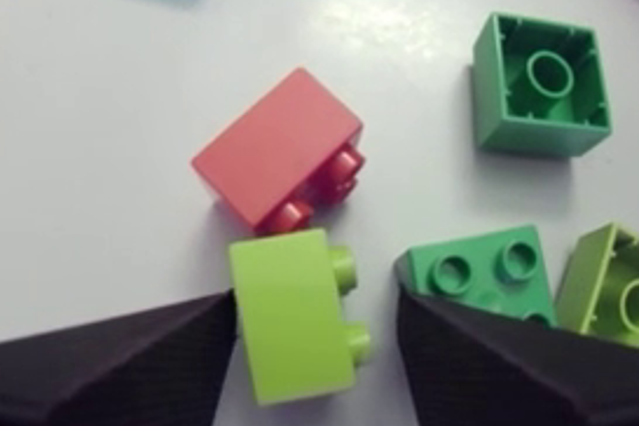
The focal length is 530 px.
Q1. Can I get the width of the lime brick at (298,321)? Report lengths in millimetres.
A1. Somewhere near 20 mm.

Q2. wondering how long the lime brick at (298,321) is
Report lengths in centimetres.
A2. Estimated 3.1 cm.

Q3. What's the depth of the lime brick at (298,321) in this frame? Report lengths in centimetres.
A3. Maybe 9.5 cm.

